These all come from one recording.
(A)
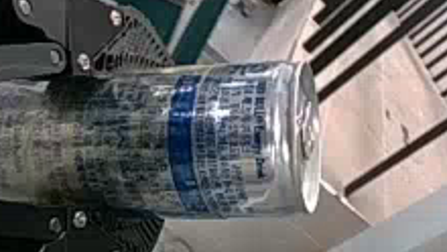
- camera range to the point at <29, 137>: 16.0 cm
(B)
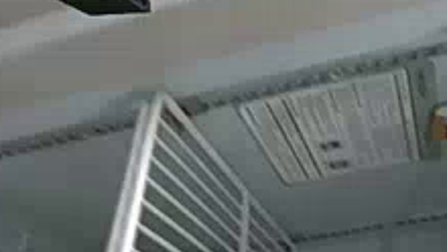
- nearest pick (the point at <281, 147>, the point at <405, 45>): the point at <405, 45>
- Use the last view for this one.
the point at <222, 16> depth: 30.6 cm
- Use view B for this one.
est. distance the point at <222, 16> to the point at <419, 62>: 14.8 cm
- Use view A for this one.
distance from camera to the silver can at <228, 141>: 13.6 cm
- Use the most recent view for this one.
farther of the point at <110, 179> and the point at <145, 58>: the point at <110, 179>
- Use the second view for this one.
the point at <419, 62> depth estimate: 31.1 cm
